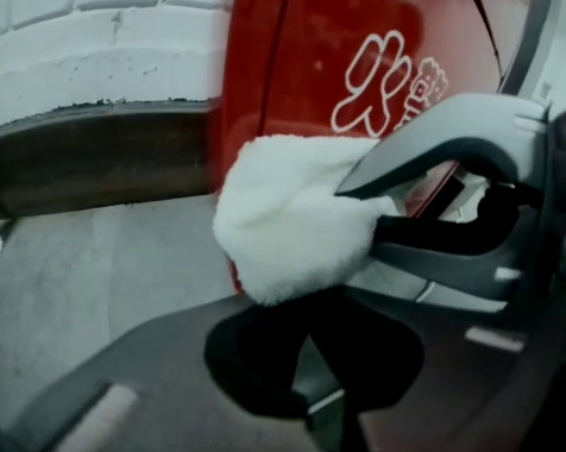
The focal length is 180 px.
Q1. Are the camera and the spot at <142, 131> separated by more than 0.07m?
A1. yes

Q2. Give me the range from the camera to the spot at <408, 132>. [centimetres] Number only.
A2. 6.3

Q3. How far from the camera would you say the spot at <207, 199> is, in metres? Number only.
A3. 0.285

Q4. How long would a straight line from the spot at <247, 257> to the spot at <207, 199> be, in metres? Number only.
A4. 0.242

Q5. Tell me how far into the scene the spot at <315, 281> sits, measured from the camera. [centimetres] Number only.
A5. 9.8

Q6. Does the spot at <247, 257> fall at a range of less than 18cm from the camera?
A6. yes

